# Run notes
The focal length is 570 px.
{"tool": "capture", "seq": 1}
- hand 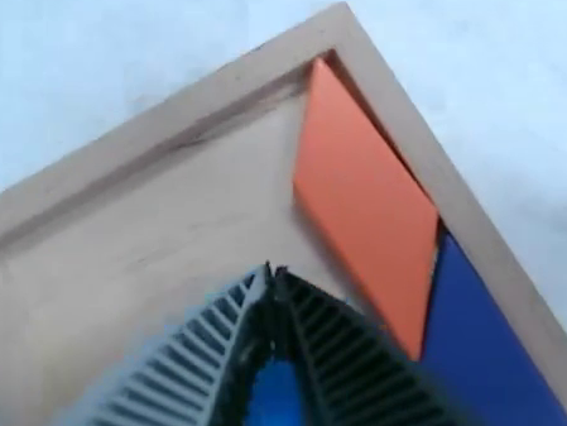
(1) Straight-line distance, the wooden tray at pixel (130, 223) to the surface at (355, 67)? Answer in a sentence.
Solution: I'd say 6.9 cm.
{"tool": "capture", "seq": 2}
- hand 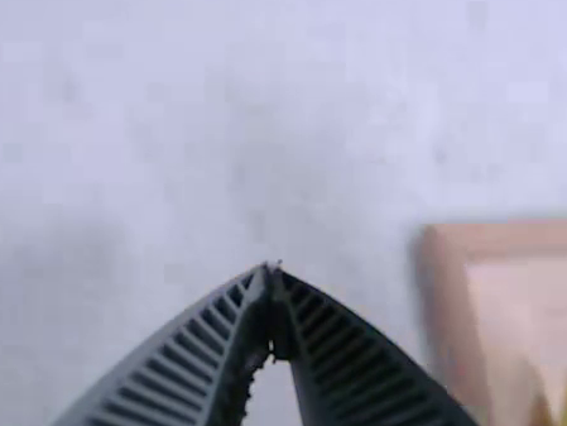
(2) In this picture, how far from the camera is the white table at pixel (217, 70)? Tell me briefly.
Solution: Depth: 17.9 cm.
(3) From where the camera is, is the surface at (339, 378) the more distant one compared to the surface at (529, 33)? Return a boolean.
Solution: false
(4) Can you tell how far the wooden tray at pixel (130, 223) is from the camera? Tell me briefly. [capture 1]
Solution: 14.7 cm or so.
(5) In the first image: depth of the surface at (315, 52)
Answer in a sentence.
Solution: I'd estimate 14.3 cm.
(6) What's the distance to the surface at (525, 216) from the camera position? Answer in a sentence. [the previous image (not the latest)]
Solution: I'd estimate 14.0 cm.
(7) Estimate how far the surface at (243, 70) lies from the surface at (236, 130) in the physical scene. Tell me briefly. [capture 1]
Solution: approx 1.6 cm
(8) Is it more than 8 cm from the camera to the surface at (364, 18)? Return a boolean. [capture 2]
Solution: true
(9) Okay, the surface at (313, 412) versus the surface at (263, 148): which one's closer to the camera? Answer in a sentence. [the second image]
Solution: The surface at (313, 412) sits closer.
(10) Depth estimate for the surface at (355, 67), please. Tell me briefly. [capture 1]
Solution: 14.1 cm, roughly.
